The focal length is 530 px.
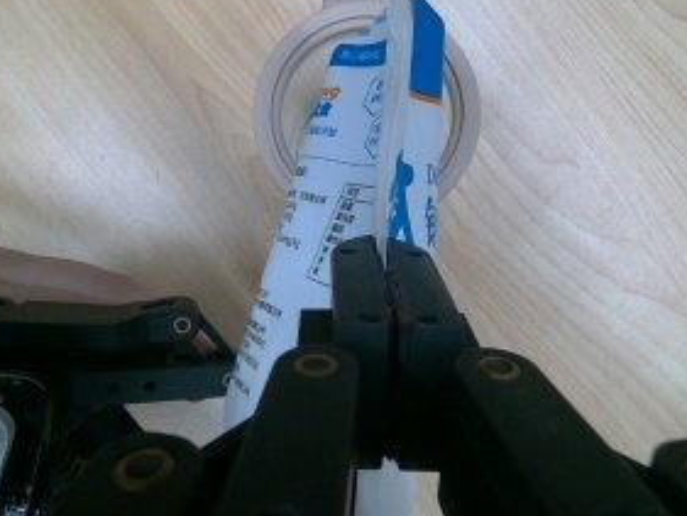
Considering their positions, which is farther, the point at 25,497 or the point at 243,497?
the point at 25,497

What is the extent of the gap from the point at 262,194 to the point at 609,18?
199 millimetres

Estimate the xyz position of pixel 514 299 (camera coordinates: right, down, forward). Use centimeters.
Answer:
(8.9, 2.2, 28.0)

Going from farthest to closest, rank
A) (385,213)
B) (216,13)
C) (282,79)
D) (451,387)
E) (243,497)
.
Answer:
(216,13), (282,79), (385,213), (451,387), (243,497)

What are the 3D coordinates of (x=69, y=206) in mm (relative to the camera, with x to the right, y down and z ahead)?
(-147, -28, 281)

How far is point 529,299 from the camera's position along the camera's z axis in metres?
0.28

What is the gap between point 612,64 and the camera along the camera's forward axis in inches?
10.82

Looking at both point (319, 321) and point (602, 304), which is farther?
point (602, 304)

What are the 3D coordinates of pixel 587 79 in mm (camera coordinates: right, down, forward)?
(125, -92, 275)

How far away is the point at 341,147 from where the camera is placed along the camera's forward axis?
0.16 meters

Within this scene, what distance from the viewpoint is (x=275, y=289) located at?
6.30 inches

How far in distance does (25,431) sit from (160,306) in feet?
0.16

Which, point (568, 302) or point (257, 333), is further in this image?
point (568, 302)

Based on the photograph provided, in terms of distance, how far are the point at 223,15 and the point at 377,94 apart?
160 millimetres

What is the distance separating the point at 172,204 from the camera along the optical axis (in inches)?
11.02

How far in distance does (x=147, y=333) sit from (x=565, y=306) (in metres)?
0.21

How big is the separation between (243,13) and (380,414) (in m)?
0.25

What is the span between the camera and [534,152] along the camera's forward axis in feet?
0.91

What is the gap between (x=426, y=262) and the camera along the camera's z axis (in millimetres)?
105

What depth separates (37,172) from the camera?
0.28 meters

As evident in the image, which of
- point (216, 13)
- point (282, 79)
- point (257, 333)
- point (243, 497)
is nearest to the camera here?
point (243, 497)

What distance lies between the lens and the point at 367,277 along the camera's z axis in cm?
9.7

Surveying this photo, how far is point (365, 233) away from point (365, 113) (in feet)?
0.12
